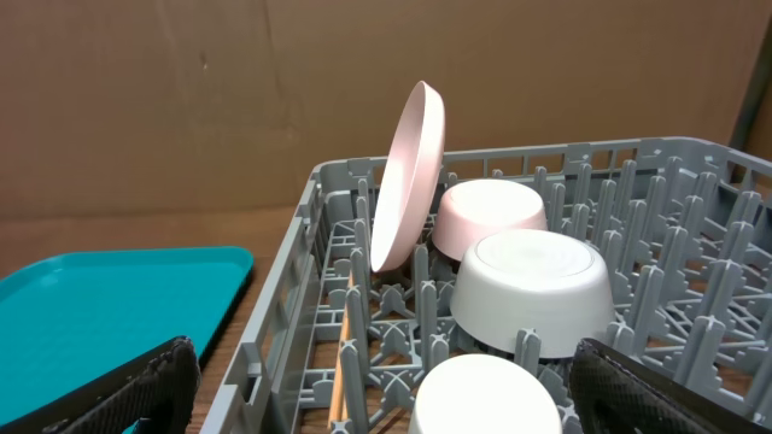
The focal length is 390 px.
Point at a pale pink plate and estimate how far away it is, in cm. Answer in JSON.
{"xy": [427, 134], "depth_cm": 29.4}
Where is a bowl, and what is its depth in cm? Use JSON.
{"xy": [532, 281], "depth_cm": 24.8}
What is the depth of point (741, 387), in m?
0.280
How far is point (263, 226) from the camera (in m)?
0.585
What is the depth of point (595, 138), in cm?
58.3
